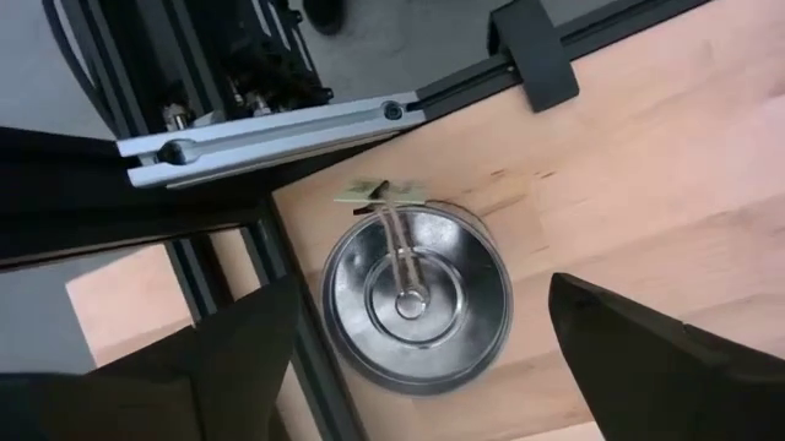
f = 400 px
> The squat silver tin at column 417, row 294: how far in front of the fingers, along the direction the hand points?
3.8cm.
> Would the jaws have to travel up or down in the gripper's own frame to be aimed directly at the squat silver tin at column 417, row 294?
Down.
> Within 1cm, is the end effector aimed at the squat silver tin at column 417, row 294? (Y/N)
N.
